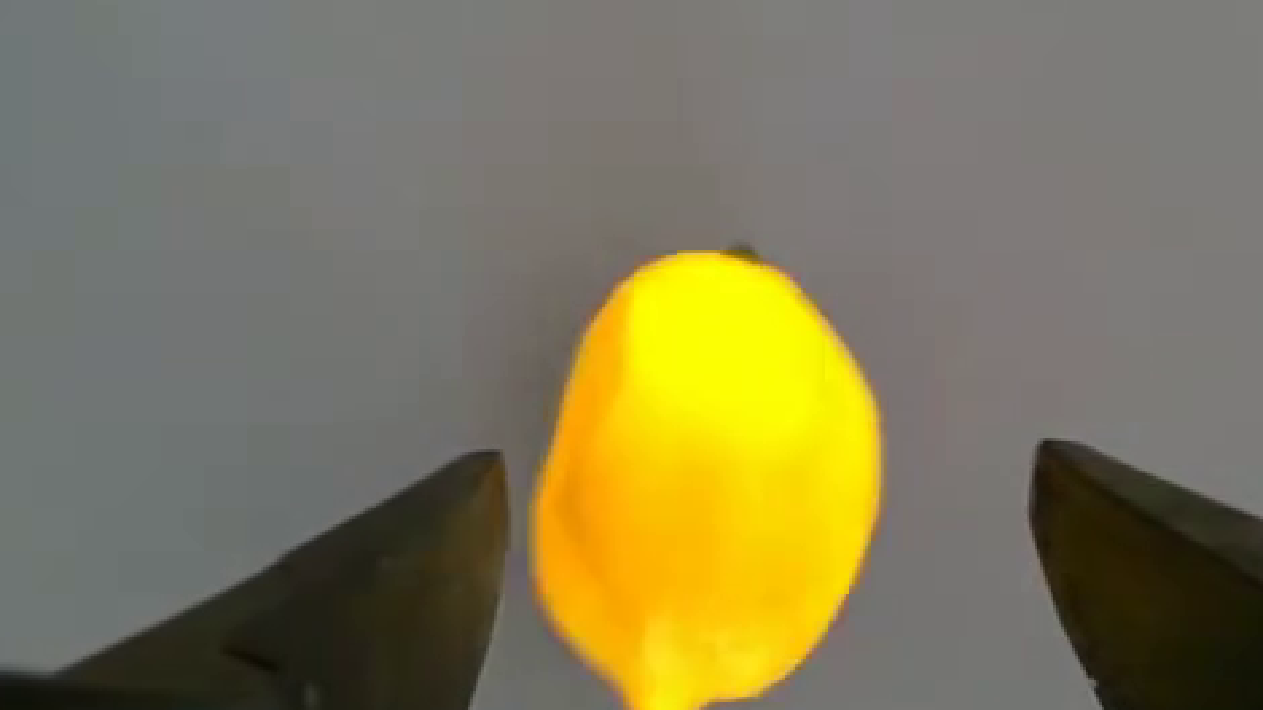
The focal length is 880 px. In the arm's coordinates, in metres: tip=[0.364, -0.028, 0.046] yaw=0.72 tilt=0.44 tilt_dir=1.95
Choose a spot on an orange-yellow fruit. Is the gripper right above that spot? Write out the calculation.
Orange-yellow fruit: at (710, 480)
Spot straight below the gripper: (745, 487)
Offset right in the image ~ -0.004 m
Offset up in the image ~ 0.001 m
Image right, in the arm's axes = (cos(yaw), sin(yaw)) = (cos(0.72), sin(0.72)) = (0.752, 0.659)
Image up, in the arm's axes = (-sin(yaw), cos(yaw)) = (-0.659, 0.752)
Move = offset right * image right + offset up * image up = -0.004 * (0.752, 0.659) + 0.001 * (-0.659, 0.752) = (-0.004, -0.002) m
Target = tip + move = (0.364, -0.028) + (-0.004, -0.002) = (0.360, -0.030) m
Length of the move = sqrt((-0.004)**2 + (-0.002)**2) = 0.004 m
Lined up (within 0.02 m)? 0.004 < 0.02, so yes
